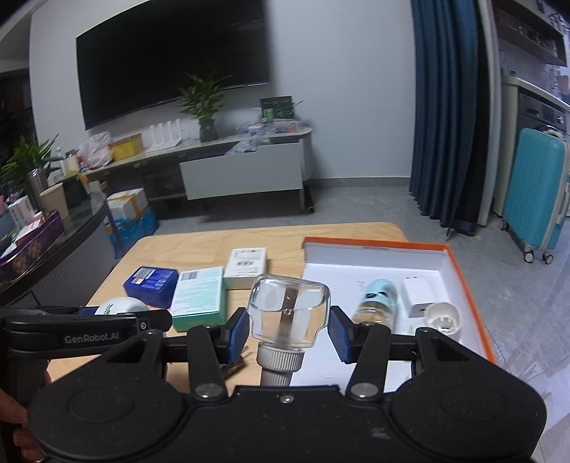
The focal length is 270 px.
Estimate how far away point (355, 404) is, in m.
0.053
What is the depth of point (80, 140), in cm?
147.9
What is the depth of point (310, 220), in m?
1.424
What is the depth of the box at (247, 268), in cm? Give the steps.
True size ~ 6.3 cm
Edges: (225, 268), (265, 269)
Size in the image = sqrt((265 - 225)**2 + (269 - 268)**2) = 40 px
Depth = focal length * true size / size in the image = 270 * 6.3 / 40 = 42.5 cm
